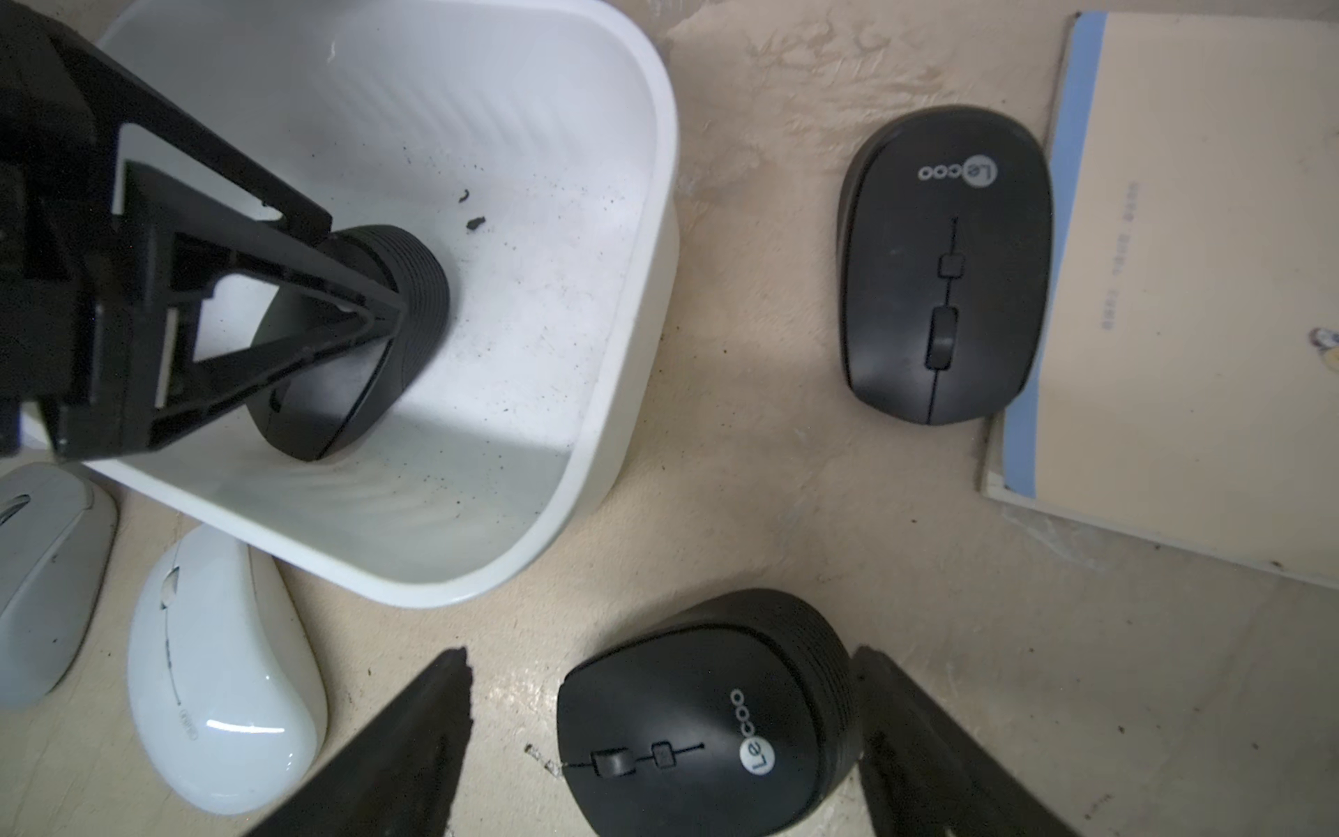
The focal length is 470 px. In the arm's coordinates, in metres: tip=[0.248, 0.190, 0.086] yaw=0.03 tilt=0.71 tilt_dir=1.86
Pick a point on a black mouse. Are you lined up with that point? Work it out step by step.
Black mouse: pixel (946, 190)
Where the gripper would land if lowered straight down: (697, 634)
Error right in the picture ~ 0.078 m
Error up in the picture ~ 0.120 m
Picture right, in the arm's axes = (cos(yaw), sin(yaw)) = (cos(0.03), sin(0.03)) = (1.000, 0.030)
Picture up, in the arm's axes = (-sin(yaw), cos(yaw)) = (-0.030, 1.000)
Move = error right * picture right + error up * picture up = 0.078 * (1.000, 0.030) + 0.120 * (-0.030, 1.000) = (0.074, 0.122) m
New position = tip + move = (0.248, 0.190) + (0.074, 0.122) = (0.322, 0.312) m
Distance to move = sqrt(0.074**2 + 0.122**2) = 0.143 m
Lined up (within 0.02 m)? 0.143 >= 0.02, so no
